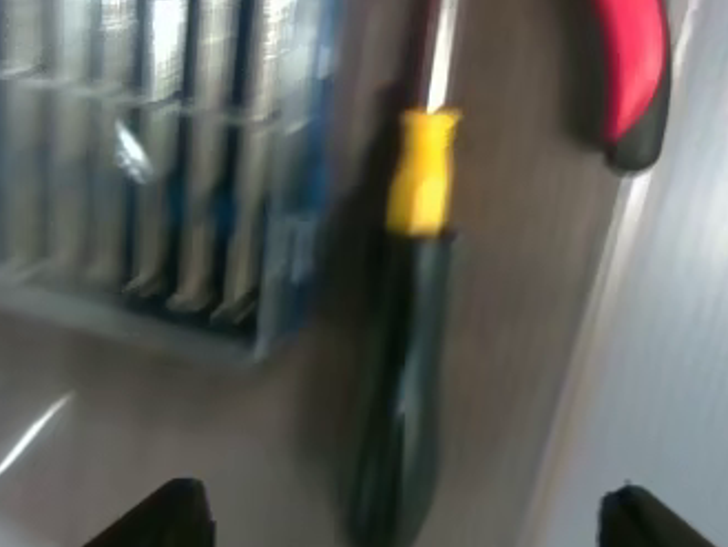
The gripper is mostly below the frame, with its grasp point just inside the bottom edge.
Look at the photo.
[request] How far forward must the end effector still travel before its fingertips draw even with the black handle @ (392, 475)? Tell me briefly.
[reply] Still 2.3 in.
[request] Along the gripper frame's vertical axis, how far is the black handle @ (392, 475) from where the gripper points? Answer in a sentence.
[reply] Shift 1.8 in down.
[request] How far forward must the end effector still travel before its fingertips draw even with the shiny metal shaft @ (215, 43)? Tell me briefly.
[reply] Still 2.8 in.
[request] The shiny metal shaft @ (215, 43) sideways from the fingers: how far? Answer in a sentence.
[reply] It's 1.4 in left.
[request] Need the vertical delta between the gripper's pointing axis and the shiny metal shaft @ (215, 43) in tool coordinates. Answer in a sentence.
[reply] It's 2.0 in up.
